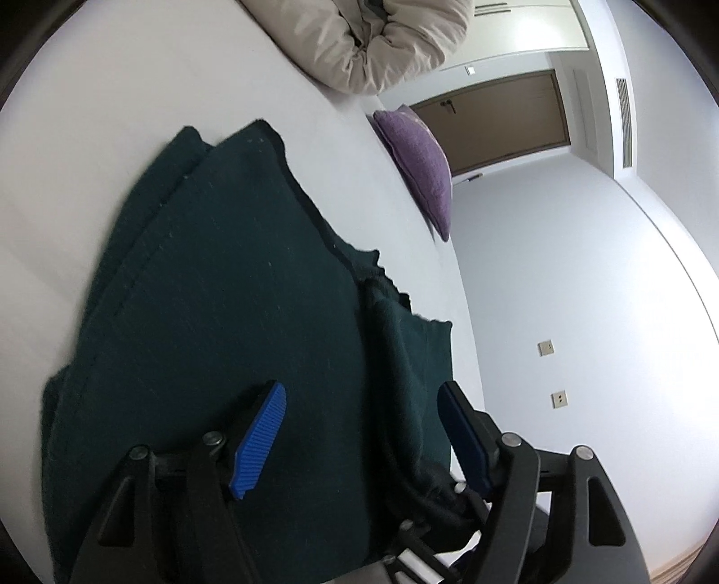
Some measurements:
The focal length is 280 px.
[request] Which is more close to camera, the point at [553, 286] or the point at [363, 307]? Use a full sentence.
[reply] Measured from the camera, the closer of the point at [553, 286] and the point at [363, 307] is the point at [363, 307].
[request] Camera-to-point at [241, 271] range, in cm? Use a full sentence.
[reply] The z-distance from the camera to the point at [241, 271] is 12.2 cm.
[request] Any idea how far the point at [566, 405] is from the point at [241, 271], in cm? Use a full sentence.
[reply] From the point at [566, 405] to the point at [241, 271] it is 169.6 cm.
[request] Is the point at [454, 304] less than 30 cm out from the lens?
[reply] Nope.
[request] How far is the point at [160, 335] to the point at [276, 511], in cm? Use a full sentence.
[reply] Measured in 3D, the distance from the point at [160, 335] to the point at [276, 511] is 8.6 cm.
[request] is the camera less than 14 cm away from the point at [276, 511]
[reply] Yep.
[request] how far apart the point at [363, 307] and the point at [454, 304]
In cm, please. Use a full sentence.
[reply] In the real scene, the point at [363, 307] and the point at [454, 304] are separated by 56.6 cm, point to point.
[request] Is the point at [160, 335] at less than 20 cm from the camera?
[reply] Yep.
